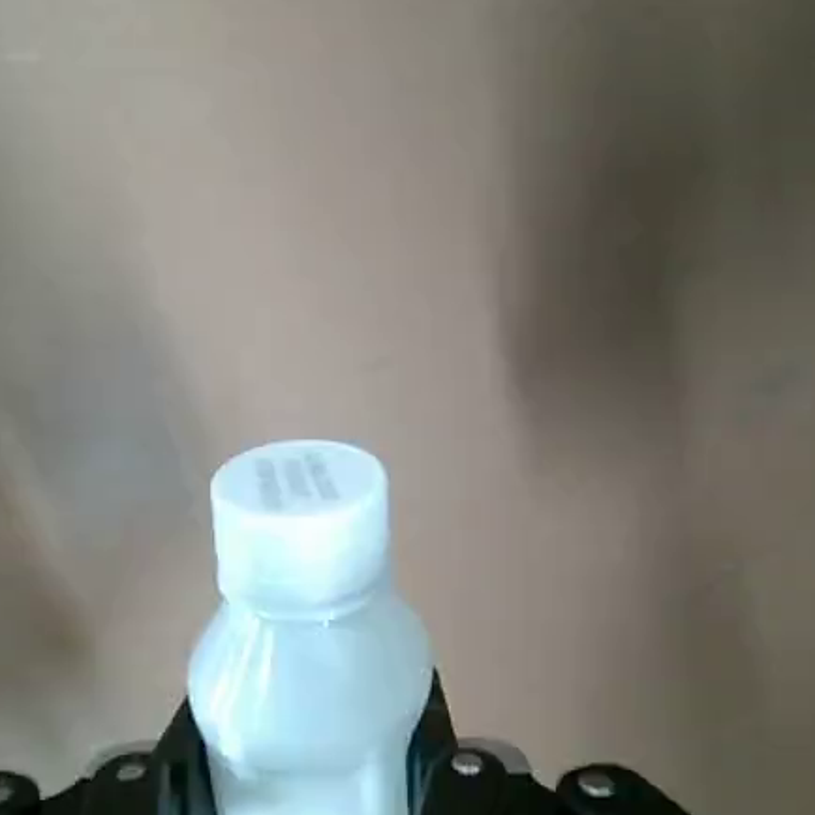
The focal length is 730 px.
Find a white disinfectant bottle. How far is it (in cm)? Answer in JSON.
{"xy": [312, 660], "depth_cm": 11.3}
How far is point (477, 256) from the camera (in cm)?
22.3
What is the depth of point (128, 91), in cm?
21.6
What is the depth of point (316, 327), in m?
0.24
